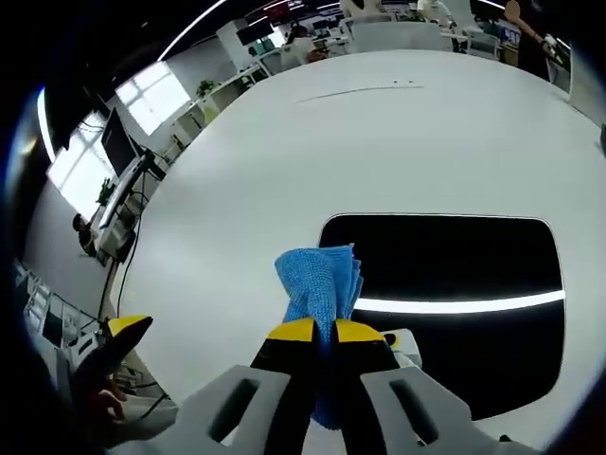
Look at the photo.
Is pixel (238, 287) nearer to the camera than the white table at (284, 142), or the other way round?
Pixel (238, 287).

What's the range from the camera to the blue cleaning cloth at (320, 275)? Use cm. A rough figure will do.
12 centimetres.

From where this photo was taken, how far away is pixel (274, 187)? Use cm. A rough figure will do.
25 centimetres.

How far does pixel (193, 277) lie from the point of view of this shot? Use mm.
213 millimetres.

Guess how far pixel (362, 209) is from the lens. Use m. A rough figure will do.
0.18 metres.

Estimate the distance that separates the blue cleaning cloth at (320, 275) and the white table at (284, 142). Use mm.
258 millimetres.

